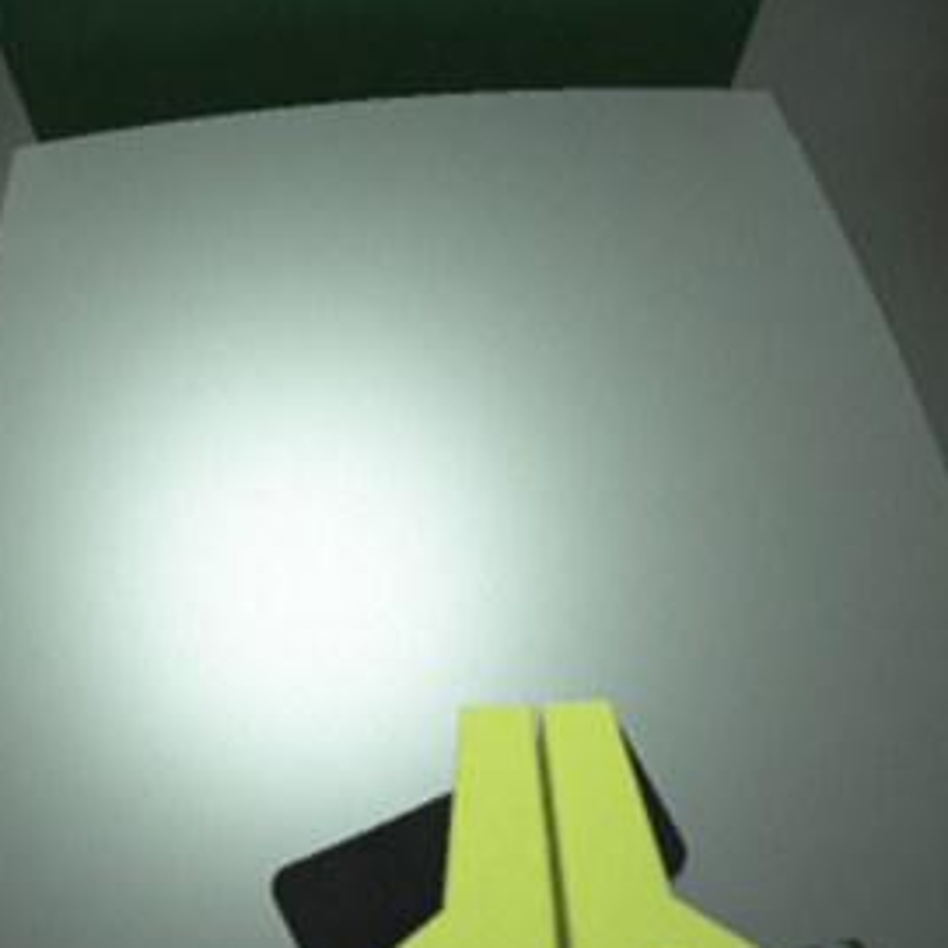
The TCP must translate sideways to align with point (802, 432), by 18.3 cm right.
Only counting the approach direction, point (802, 432) is forward of the fingertip plane by 30.6 cm.
The lateral shift required before the jaws line up with point (932, 652) is 23.7 cm right.
Depth-wise, along the approach, point (932, 652) lies in front of the fingers by 20.6 cm.
